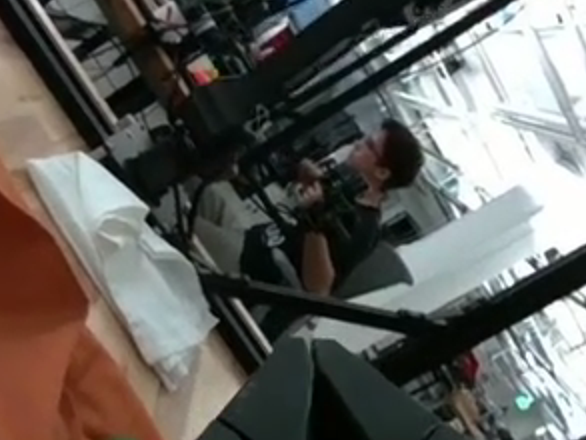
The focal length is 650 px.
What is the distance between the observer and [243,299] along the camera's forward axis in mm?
826

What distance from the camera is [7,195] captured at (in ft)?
1.118

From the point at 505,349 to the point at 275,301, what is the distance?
3.977m

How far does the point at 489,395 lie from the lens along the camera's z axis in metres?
4.350

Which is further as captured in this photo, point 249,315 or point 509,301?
point 249,315

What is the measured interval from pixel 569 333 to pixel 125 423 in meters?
4.430

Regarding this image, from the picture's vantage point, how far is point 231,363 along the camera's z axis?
80.3 cm

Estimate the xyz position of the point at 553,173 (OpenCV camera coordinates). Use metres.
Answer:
(1.747, -0.311, 4.478)

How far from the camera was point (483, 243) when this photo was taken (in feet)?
13.289

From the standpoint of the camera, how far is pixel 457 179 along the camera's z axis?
4.691 metres

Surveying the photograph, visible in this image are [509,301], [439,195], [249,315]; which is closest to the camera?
[509,301]

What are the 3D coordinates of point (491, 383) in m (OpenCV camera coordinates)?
(1.331, 1.103, 4.376)

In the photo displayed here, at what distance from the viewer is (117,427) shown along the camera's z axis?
421 millimetres

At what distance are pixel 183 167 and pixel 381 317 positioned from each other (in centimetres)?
31.9

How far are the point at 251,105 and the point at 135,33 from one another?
1.286 metres

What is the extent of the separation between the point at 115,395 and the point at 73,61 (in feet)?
1.689

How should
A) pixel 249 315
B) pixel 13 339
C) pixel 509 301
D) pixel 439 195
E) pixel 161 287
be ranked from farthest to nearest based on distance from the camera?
pixel 439 195, pixel 249 315, pixel 509 301, pixel 161 287, pixel 13 339

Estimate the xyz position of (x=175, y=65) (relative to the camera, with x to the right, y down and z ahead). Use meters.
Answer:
(-0.364, -0.473, 2.001)

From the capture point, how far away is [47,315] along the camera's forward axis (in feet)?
1.179

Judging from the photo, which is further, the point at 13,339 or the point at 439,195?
the point at 439,195

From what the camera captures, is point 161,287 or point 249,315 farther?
point 249,315

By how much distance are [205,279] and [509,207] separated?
3518mm

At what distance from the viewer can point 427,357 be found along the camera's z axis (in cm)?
84.6
